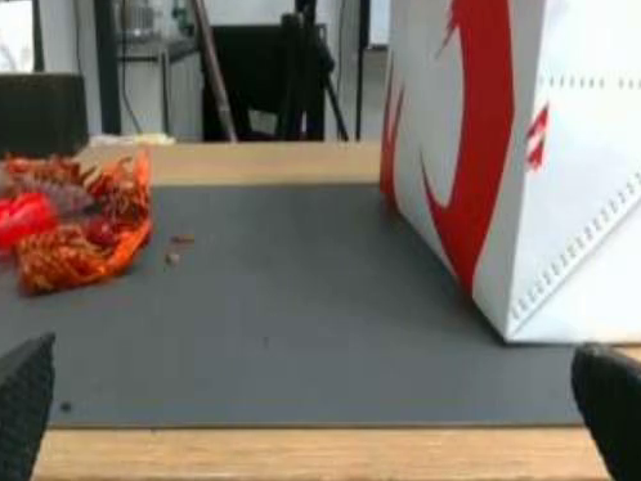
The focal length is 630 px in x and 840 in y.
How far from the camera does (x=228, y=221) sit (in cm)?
51.2

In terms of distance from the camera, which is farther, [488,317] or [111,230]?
[111,230]

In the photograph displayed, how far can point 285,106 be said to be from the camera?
2.24m

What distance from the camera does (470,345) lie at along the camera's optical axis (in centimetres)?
31.9

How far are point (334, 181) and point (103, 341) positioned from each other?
14.47 inches

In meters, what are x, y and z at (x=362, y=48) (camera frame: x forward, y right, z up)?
(2.637, 0.160, 0.579)

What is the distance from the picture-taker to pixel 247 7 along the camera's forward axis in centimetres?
283.3

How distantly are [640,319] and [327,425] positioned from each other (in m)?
0.17

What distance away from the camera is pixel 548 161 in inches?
11.84

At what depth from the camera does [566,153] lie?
0.990 feet

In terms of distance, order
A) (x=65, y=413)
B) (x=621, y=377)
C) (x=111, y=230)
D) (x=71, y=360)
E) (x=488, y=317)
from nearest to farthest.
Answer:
(x=621, y=377)
(x=65, y=413)
(x=71, y=360)
(x=488, y=317)
(x=111, y=230)

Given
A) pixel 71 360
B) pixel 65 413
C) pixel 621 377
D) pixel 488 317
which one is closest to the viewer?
pixel 621 377

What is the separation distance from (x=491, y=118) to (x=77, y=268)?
0.25 m

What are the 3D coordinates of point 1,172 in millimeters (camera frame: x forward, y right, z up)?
(512, -270, 44)

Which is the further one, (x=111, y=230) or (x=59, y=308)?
(x=111, y=230)

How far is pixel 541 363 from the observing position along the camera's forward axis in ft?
1.00

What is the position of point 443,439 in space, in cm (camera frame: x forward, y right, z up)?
(24.6, 4.8, -5.9)

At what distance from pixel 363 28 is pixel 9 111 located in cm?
198.4

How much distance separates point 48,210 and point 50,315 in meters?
0.11

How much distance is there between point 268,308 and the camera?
0.36 metres

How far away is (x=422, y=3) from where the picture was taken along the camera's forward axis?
1.350 ft

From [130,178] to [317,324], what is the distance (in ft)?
0.86

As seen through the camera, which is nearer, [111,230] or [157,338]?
[157,338]
